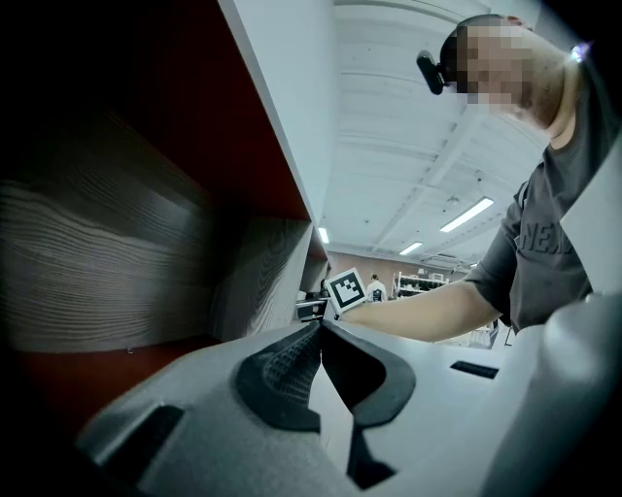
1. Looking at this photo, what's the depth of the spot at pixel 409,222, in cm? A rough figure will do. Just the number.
305
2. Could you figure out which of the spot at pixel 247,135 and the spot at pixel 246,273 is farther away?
spot at pixel 246,273
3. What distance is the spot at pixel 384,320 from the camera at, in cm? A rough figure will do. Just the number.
24
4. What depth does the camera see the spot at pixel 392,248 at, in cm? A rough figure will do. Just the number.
467
